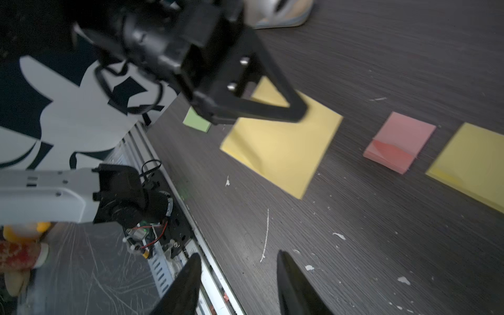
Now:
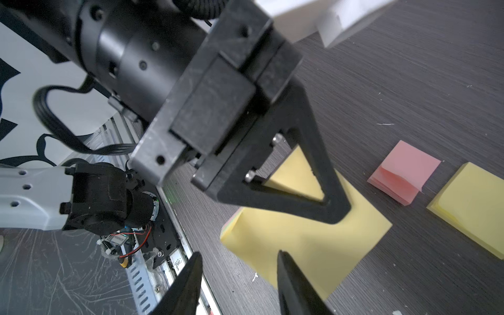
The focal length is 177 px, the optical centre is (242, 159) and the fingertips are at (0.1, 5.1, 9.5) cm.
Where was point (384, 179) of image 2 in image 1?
[379, 151]
